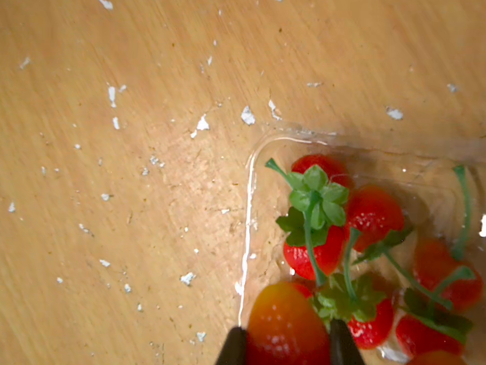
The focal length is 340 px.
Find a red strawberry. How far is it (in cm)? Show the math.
Location: (287, 355)
Endpoints: (247, 332), (327, 332)
Apparent size = 327 - 247 = 80 px
True size ~ 2.0 cm
Depth = focal length * true size / apparent size = 340 * 2.0 / 80 = 8.5 cm
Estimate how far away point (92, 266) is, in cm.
20.4
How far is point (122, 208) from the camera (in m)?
0.197
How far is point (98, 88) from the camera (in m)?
0.201
